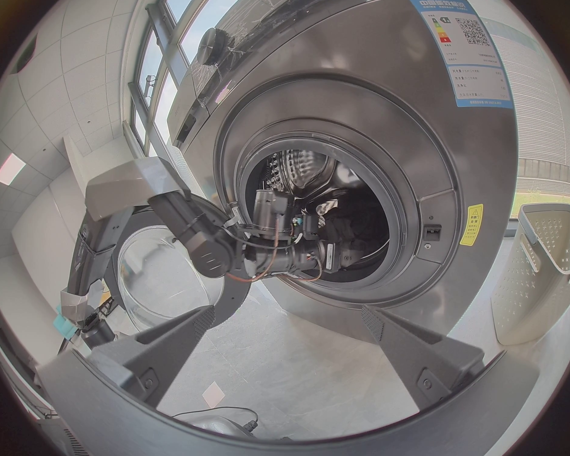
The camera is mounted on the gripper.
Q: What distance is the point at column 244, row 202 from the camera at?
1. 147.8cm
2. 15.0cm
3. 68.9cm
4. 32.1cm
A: 4. 32.1cm
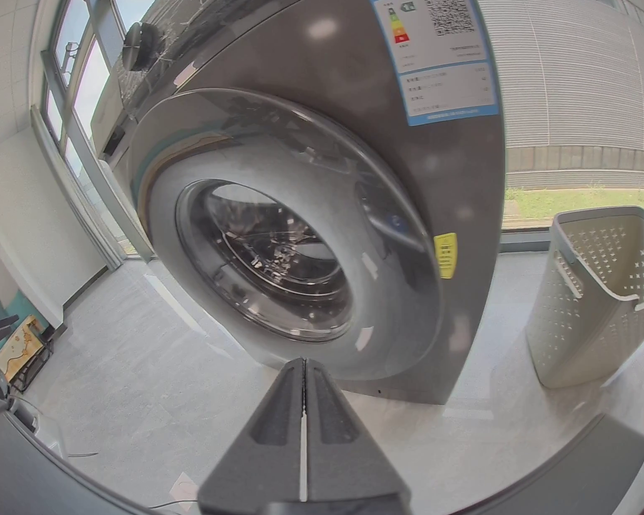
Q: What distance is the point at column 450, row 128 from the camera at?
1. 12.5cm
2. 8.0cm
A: 1. 12.5cm
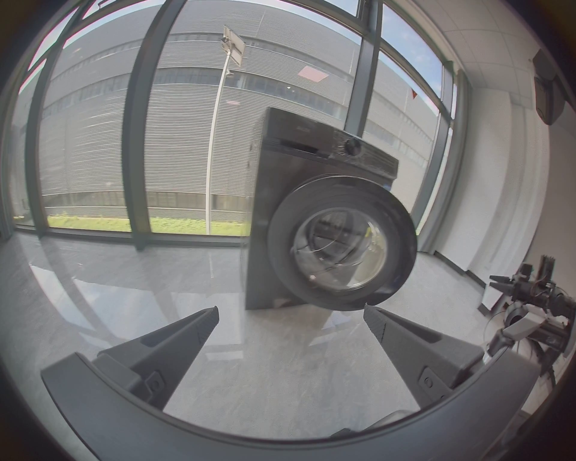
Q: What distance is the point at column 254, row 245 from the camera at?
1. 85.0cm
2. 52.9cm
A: 2. 52.9cm
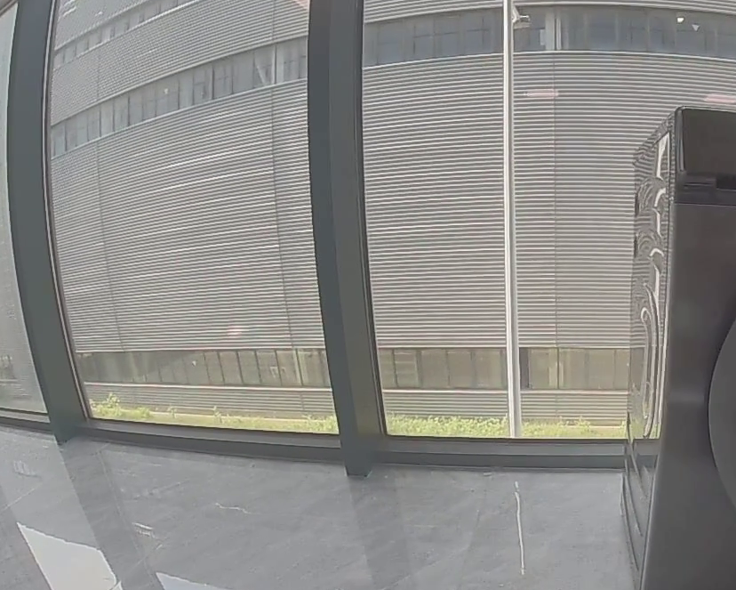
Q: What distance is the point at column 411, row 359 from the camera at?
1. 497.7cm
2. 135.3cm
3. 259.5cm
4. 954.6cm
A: 2. 135.3cm
